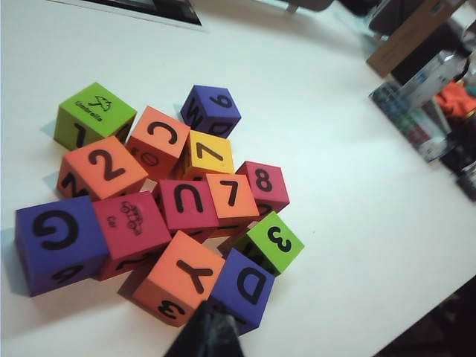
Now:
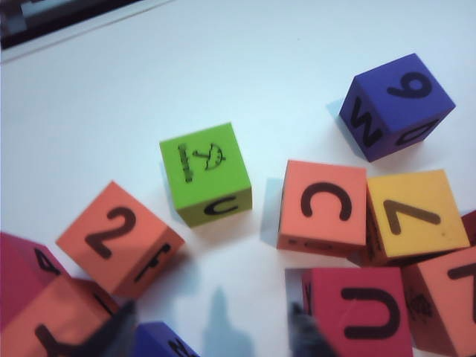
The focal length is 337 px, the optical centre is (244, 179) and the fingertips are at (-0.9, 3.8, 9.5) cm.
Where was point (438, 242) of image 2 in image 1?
[219, 168]
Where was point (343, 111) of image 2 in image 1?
[183, 110]
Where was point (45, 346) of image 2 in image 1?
out of view
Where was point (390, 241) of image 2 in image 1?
[195, 159]
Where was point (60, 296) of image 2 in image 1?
out of view
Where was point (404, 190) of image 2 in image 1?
[208, 142]
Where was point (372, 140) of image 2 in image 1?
[197, 123]
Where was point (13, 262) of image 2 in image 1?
out of view
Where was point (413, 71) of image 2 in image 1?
[224, 95]
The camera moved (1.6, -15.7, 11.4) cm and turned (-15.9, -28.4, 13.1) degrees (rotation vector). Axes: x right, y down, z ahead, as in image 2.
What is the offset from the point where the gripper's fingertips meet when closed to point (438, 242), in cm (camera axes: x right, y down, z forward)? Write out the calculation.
Match in image 1: (219, 168)
Lens distortion: small
With the camera's turn undone = (219, 168) rotated by (15.9, 28.4, -13.1) degrees = (384, 50)
Parallax in y = 50 - 242 = -192 px
Pixels from centre = 50 - 179 = -129 px
Depth = (focal length * move down - pixels from centre * move ahead) / parallax = (337 * (-15.7) - (-129) * 11.4) / (-192) = (-5290.9 - (-1470.6)) / (-192) = -3820.3 / (-192) = 19.9 cm
Right of the camera = (x - centre x) * depth / focal length = (438 - 244) * 19.9 / 337 = 11.5 cm
Down from the camera = (y - centre y) * depth / focal length = (242 - 179) * 19.9 / 337 = 3.7 cm
From the fingertips = (right, down, depth) - fingertips = (11.5, 3.7, 19.9) - (-0.9, 3.8, 9.5) = (12.4, -0.1, 10.4) cm
Between the fingers? no
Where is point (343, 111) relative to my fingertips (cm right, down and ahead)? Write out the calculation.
Match in image 1: (183, 110)
Lens distortion: small
With the camera's turn undone = (183, 110) rotated by (15.9, 28.4, -13.1) degrees = (328, -3)
Parallax in y = -3 - 111 = -114 px
Pixels from centre = -3 - 179 = -182 px
Depth = (focal length * move down - pixels from centre * move ahead) / parallax = (337 * (-15.7) - (-182) * 11.4) / (-114) = (-5290.9 - (-2074.8)) / (-114) = -3216.1 / (-114) = 28.2 cm
Right of the camera = (x - centre x) * depth / focal length = (343 - 244) * 28.2 / 337 = 8.3 cm
Down from the camera = (y - centre y) * depth / focal length = (111 - 179) * 28.2 / 337 = -5.7 cm
From the fingertips = (right, down, depth) - fingertips = (8.3, -5.7, 28.2) - (-0.9, 3.8, 9.5) = (9.2, -9.5, 18.7) cm
Between the fingers? no
